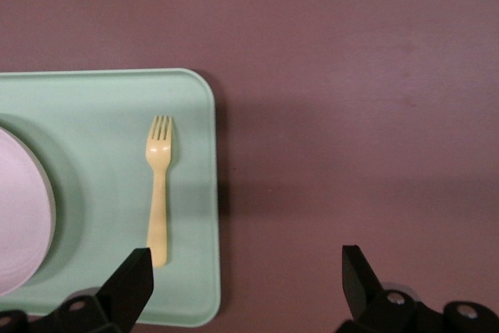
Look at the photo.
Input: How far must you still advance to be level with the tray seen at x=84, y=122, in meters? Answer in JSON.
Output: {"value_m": 0.175}
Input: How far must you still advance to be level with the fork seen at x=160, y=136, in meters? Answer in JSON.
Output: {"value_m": 0.160}
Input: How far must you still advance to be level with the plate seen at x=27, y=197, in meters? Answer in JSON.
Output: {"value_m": 0.184}
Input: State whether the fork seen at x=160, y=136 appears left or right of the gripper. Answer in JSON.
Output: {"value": "left"}
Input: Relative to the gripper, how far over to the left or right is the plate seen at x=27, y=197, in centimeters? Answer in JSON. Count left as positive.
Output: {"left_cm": 25.1}
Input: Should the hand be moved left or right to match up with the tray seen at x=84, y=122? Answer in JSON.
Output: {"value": "left"}
